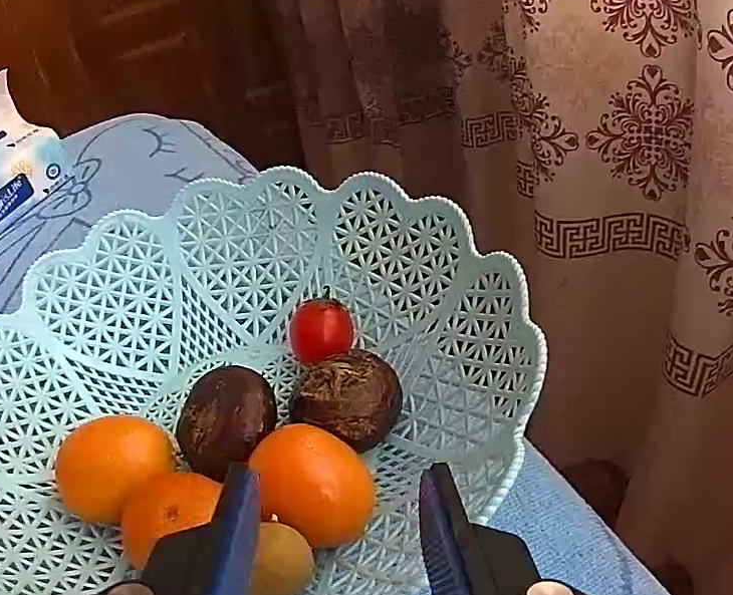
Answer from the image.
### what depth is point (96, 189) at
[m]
Depth: 0.409 m.

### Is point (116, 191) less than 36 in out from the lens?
Yes.

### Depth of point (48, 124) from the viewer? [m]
1.172 m, roughly.

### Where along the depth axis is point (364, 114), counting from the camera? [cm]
Estimated at 91.8 cm.

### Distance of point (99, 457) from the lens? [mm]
187 mm.

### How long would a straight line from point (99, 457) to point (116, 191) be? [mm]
roughly 264 mm

